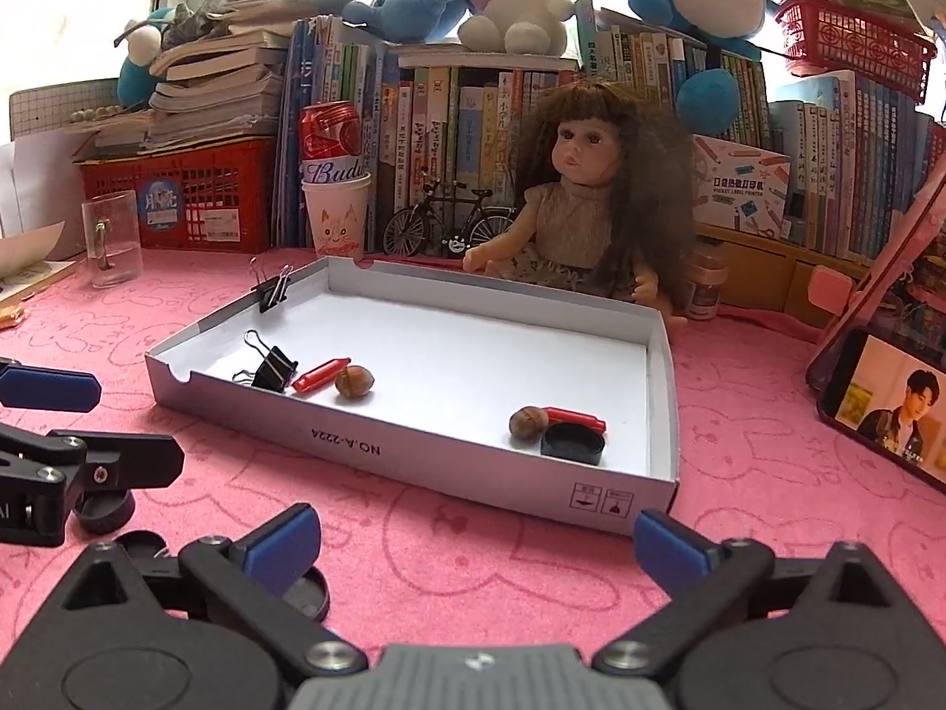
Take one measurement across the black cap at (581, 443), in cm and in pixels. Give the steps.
Physical size ≈ 3.3 cm
Opposite edges: (542, 435), (603, 448)
Size in pixels = √((603 - 542)² + (448 - 435)²) = 62 px
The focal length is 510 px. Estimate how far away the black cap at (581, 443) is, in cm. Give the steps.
Distance = focal length · physical size / size in pixels = 510 · 3.3 / 62 = 27.1 cm
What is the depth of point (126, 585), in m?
0.062
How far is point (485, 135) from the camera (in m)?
0.547
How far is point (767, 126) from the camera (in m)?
0.477
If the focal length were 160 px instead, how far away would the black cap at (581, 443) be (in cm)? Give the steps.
Distance = focal length · physical size / size in pixels = 160 · 3.3 / 62 = 8.5 cm
